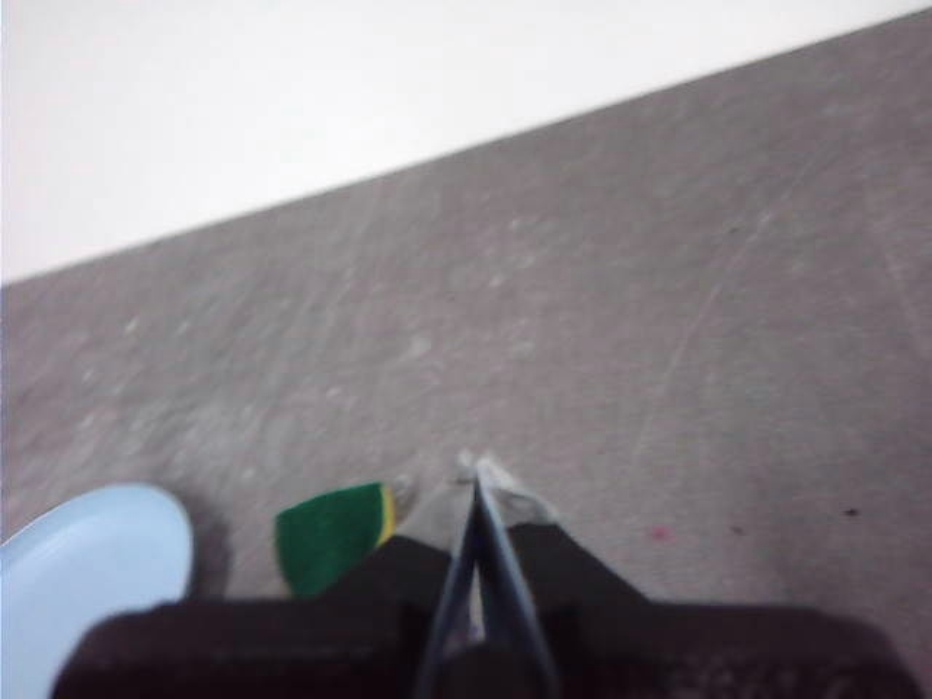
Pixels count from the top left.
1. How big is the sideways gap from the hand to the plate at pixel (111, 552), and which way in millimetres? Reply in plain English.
The side offset from the fingertips to the plate at pixel (111, 552) works out to 246 millimetres to the left.
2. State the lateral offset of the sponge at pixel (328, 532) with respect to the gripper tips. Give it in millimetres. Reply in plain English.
The side-to-side move that centers the gripper on the sponge at pixel (328, 532) is 81 millimetres to the left.
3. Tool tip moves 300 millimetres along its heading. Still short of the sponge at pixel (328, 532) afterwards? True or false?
False.
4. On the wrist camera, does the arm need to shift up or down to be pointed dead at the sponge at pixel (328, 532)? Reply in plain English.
In image space, the end effector points at the sponge at pixel (328, 532) after moving down.
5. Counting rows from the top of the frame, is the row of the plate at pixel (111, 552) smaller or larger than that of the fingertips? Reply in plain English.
The row number is larger for the plate at pixel (111, 552).
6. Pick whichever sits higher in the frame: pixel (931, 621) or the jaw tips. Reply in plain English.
The jaw tips are higher in the frame.
